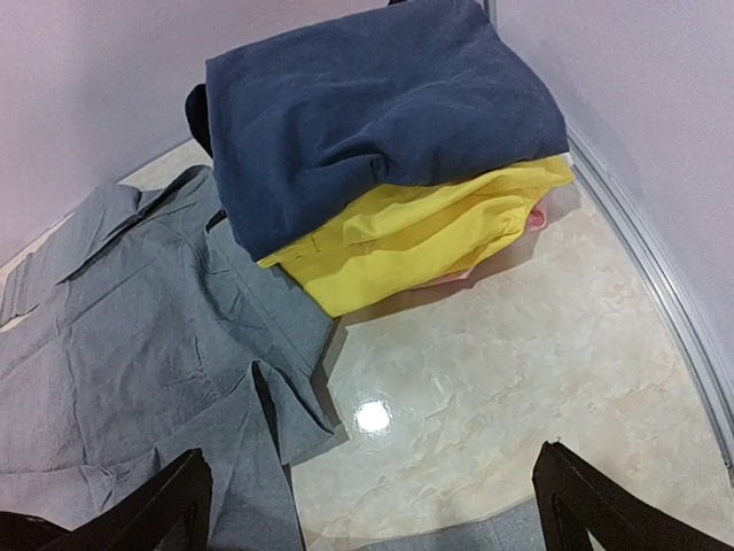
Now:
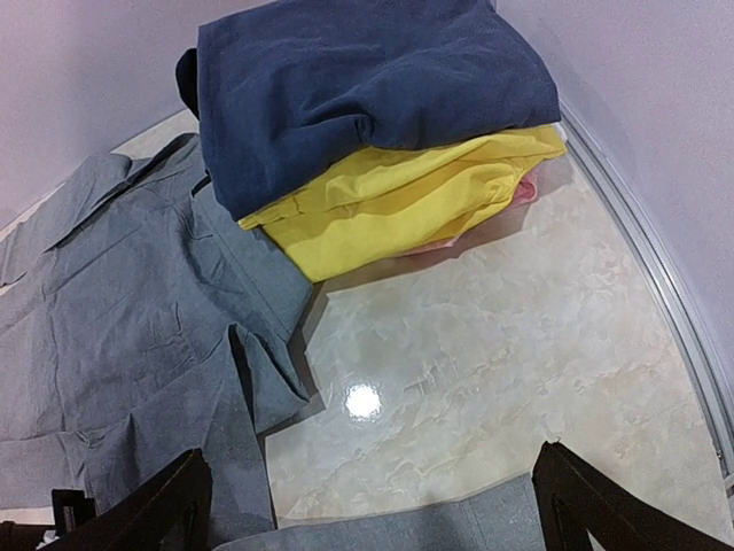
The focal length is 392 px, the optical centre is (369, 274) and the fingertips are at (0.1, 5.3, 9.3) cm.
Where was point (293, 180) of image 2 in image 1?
[311, 222]
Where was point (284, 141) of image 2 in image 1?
[301, 183]
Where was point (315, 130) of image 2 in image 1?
[332, 171]
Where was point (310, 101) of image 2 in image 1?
[324, 141]
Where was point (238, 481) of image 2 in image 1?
[266, 511]
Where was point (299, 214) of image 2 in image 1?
[317, 251]
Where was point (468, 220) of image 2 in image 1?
[482, 253]
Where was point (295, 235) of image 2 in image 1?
[313, 272]
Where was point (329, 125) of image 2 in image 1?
[345, 166]
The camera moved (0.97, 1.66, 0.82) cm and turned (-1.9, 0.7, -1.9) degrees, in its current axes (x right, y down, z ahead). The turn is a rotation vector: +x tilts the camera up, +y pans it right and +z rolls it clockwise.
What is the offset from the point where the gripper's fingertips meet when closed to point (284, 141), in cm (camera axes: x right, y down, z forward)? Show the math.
Match in image 1: (301, 183)
Lens distortion: too large to triangulate
Depth ≈ 24.4 cm
Right of the camera ≈ -5.5 cm
Down from the camera ≈ -8.7 cm
From the fingertips = (right, down, depth) - fingertips = (-5.5, -8.7, 24.4) - (0.1, 5.3, 9.3) = (-5.6, -14.0, 15.1) cm
Would the fingertips close on that exact spot? no
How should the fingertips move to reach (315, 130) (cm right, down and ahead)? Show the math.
Match in image 1: (332, 171)
Lens distortion: too large to triangulate
Depth ≈ 24.4 cm
Right of the camera ≈ -3.5 cm
Down from the camera ≈ -9.4 cm
From the fingertips = (right, down, depth) - fingertips = (-3.5, -9.4, 24.4) - (0.1, 5.3, 9.3) = (-3.6, -14.7, 15.1) cm
Would the fingertips close on that exact spot? no
